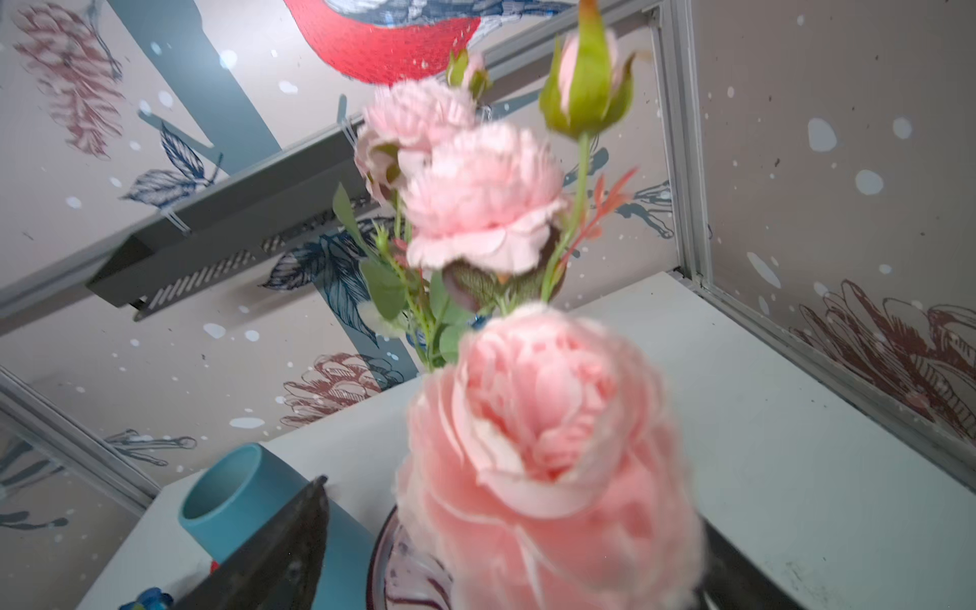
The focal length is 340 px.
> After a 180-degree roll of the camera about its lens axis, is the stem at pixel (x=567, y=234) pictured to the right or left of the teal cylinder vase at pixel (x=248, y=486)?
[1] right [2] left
[2]
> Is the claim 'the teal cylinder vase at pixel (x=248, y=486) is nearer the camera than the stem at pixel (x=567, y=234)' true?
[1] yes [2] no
[2]
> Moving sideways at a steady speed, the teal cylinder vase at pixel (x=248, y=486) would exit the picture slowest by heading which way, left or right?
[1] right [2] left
[1]
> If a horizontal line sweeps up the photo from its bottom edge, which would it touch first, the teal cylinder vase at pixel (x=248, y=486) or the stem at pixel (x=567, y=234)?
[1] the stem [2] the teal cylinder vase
[2]
